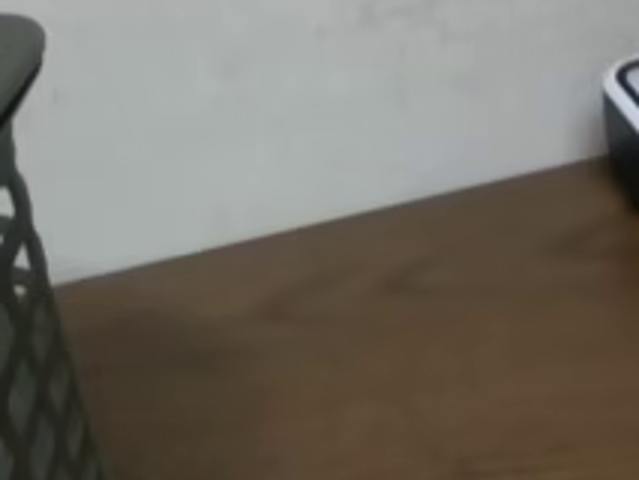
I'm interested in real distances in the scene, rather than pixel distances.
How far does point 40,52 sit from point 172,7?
0.343 metres

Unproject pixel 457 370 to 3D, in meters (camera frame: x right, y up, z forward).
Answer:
(0.074, -0.072, 0.552)

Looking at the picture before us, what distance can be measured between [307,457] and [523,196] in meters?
0.270

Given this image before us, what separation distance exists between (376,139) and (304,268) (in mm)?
105

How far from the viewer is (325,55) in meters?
0.659

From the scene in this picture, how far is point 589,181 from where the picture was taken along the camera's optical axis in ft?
2.261

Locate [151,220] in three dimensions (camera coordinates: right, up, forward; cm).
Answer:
(-12.4, 1.4, 70.5)

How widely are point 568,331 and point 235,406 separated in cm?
19.1

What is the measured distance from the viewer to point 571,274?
607 millimetres

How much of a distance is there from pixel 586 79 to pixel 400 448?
1.024 ft

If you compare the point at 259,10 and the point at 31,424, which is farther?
the point at 259,10

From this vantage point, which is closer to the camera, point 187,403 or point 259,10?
point 187,403

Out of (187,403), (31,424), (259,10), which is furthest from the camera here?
(259,10)

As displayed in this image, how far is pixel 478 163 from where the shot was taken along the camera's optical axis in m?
0.710

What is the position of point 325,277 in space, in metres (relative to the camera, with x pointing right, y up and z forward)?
(0.002, -0.025, 0.657)

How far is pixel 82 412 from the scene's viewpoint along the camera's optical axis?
1.177 feet

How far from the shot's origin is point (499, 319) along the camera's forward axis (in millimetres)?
584

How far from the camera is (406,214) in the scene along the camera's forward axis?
70.4cm

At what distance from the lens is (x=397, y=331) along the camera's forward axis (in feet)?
1.939

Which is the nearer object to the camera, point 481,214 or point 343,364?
point 343,364

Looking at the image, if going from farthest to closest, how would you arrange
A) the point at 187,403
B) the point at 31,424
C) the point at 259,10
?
the point at 259,10, the point at 187,403, the point at 31,424

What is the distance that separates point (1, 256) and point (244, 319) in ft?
1.148

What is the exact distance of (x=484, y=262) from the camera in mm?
634
